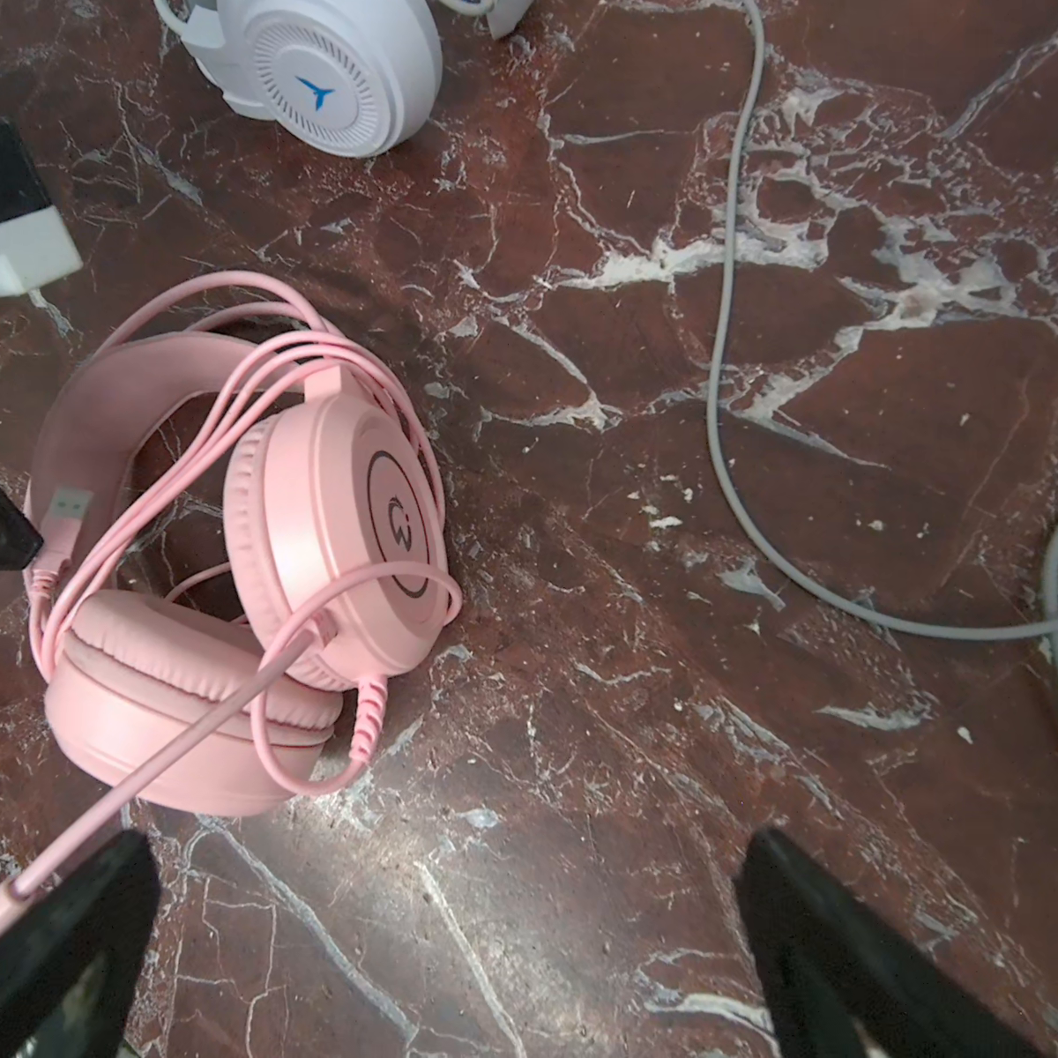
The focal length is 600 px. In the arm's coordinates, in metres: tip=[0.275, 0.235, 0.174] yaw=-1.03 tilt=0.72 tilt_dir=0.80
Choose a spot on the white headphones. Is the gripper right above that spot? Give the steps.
White headphones: at (331, 68)
Going straight down, the gripper lands at: (520, 737)
Gap right in the picture ≈ -0.067 m
Gap up in the picture ≈ 0.261 m
Picture right, in the arm's axes = (cos(yaw), sin(yaw)) = (cos(-1.03), sin(-1.03)) = (0.515, -0.857)
Picture up, in the arm's axes = (-sin(yaw), cos(yaw)) = (0.857, 0.515)
Move = gap right × picture right + gap up × picture up = -0.067 × (0.515, -0.857) + 0.261 × (0.857, 0.515) = (0.189, 0.192) m
Goal = tip + move = (0.275, 0.235) + (0.189, 0.192) = (0.464, 0.427) m
Distance to move = √(0.189² + 0.192²) = 0.269 m
Lined up (within 0.02 m)? 0.269 ≥ 0.02, so no
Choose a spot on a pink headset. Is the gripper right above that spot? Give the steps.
Pink headset: at (154, 674)
Going straight down, the gripper lands at: (520, 737)
Gap right in the picture ≈ -0.105 m
Gap up in the picture ≈ 0.025 m
Picture right, in the arm's axes = (cos(yaw), sin(yaw)) = (cos(-1.03), sin(-1.03)) = (0.515, -0.857)
Picture up, in the arm's axes = (-sin(yaw), cos(yaw)) = (0.857, 0.515)
Move = gap right × picture right + gap up × picture up = -0.105 × (0.515, -0.857) + 0.025 × (0.857, 0.515) = (-0.033, 0.103) m
Goal = tip + move = (0.275, 0.235) + (-0.033, 0.103) = (0.242, 0.338) m
Distance to move = √((-0.033)² + 0.103²) = 0.108 m
Lined up (within 0.02 m)? 0.108 ≥ 0.02, so no
